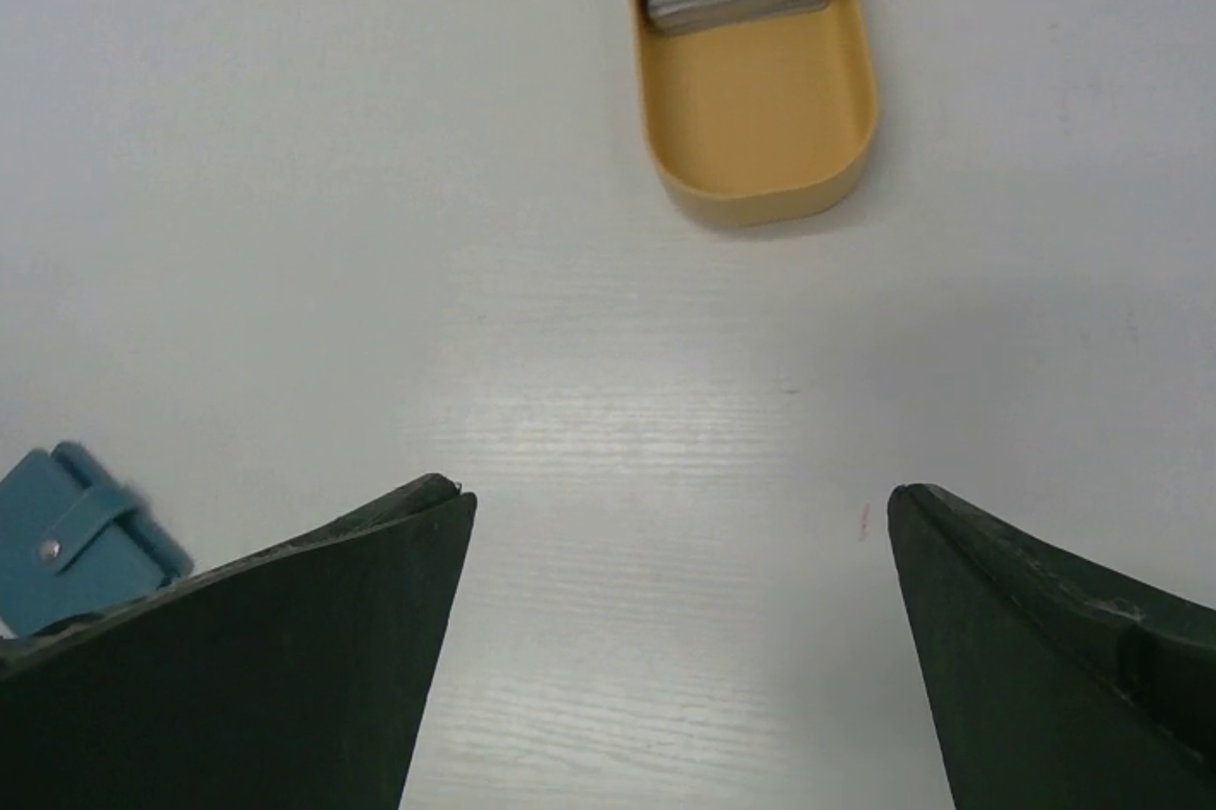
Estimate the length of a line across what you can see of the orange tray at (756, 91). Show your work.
Actual size ≈ 10.6 cm
Edges: (644, 112), (875, 87)
Size in pixels = √((875 - 644)² + (112 - 87)²) = 232 px
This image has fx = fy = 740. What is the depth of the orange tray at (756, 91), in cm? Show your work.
Depth = focal length × actual size / size in pixels = 740 × 10.6 / 232 = 33.8 cm
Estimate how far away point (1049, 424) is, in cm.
32.3
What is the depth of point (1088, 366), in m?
0.33
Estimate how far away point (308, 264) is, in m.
0.38
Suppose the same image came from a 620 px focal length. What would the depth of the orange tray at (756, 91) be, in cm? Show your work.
Depth = focal length × actual size / size in pixels = 620 × 10.6 / 232 = 28.3 cm
